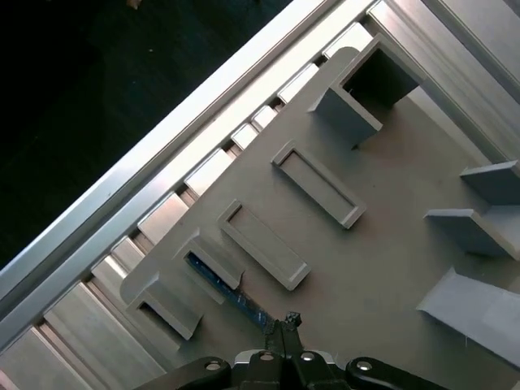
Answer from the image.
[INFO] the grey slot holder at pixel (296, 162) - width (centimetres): 1.8
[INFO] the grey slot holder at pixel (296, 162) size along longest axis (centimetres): 5.8
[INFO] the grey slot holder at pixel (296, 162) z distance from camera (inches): 7.2
